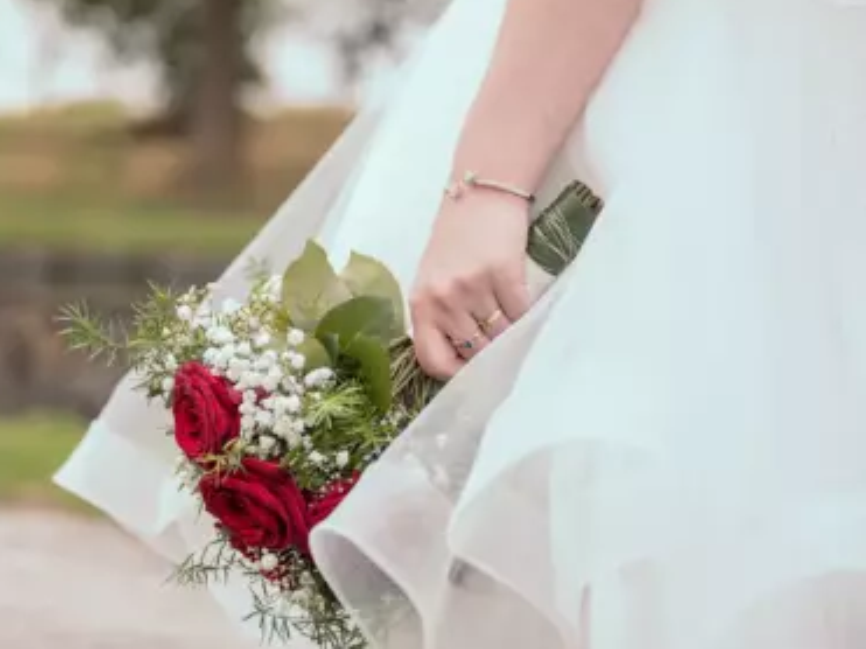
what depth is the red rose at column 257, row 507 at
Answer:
173 cm
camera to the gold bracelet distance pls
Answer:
171 cm
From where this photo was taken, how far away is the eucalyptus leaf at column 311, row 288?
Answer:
181 cm
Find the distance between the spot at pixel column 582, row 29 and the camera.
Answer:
169 cm
